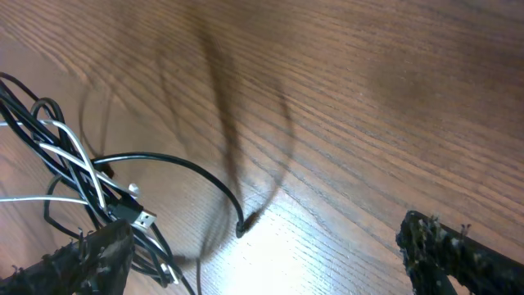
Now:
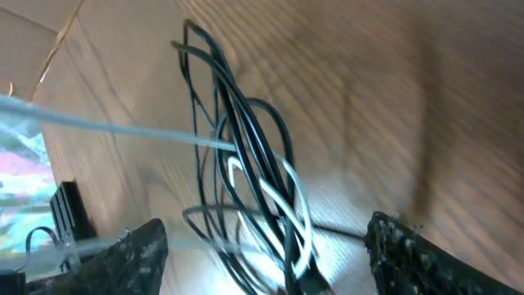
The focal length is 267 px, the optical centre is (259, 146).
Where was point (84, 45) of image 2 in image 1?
out of view
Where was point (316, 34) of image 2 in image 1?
[141, 40]
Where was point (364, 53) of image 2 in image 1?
[177, 45]
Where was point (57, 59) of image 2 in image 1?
out of view
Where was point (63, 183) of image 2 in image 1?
out of view
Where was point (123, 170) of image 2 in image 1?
[23, 219]
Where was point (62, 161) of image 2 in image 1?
out of view
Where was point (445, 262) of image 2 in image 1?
on the gripper
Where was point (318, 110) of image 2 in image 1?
[159, 103]
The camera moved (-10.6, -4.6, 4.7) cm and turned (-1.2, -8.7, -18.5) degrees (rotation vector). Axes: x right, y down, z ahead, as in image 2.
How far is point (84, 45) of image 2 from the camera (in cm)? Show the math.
In image 1: out of view, so can't triangulate
Estimated depth ~ 57.5 cm
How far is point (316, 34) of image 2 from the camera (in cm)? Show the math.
In image 1: (141, 40)
Lens distortion: small
With the camera's turn undone = (141, 40) rotated by (1.2, 8.7, 18.5) degrees = (224, 14)
Parallax in x = 224 - 316 = -92 px
Pixels from centre = 224 - 259 = -35 px
Depth = (focal length * move right - pixels from centre * move ahead) / parallax = (267 * (-10.6) - (-35) * 4.7) / (-92) = (-2830.2 - (-164.5)) / (-92) = -2665.7 / (-92) = 29.0 cm
